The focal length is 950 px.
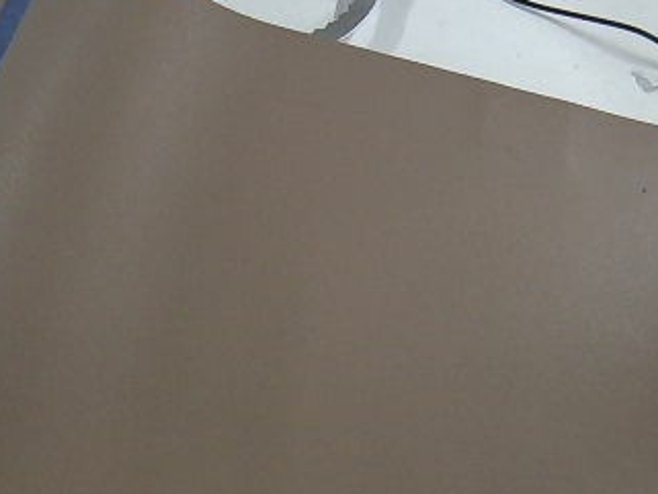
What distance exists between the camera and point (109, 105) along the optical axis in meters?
0.40

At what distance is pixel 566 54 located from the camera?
581 millimetres

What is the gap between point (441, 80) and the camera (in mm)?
422

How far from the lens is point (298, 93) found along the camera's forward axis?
0.41m

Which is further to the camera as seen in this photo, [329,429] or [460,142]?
[460,142]

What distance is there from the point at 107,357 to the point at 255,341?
0.05 m

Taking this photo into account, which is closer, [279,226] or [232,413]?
[232,413]

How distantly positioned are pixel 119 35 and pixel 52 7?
31mm

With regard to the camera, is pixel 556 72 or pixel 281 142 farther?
pixel 556 72

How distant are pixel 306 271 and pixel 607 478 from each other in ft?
0.45

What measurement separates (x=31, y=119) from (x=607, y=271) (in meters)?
0.24

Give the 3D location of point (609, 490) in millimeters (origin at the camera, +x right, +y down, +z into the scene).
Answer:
(102, 89, 337)

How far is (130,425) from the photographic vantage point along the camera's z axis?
13.01 inches

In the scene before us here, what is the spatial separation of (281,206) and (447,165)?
0.07 meters

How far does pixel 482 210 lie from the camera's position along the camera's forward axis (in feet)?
1.28

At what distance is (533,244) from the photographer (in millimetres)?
385

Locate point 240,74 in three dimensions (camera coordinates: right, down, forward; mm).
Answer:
(-37, -72, 411)

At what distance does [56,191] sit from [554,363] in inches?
7.93

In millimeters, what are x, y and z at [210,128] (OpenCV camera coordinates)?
(-48, -48, 396)

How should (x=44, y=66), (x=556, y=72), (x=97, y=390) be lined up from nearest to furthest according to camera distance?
(x=97, y=390)
(x=44, y=66)
(x=556, y=72)

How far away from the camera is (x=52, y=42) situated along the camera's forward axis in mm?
408

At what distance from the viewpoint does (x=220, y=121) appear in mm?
398

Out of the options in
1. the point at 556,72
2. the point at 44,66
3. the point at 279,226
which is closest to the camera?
the point at 279,226
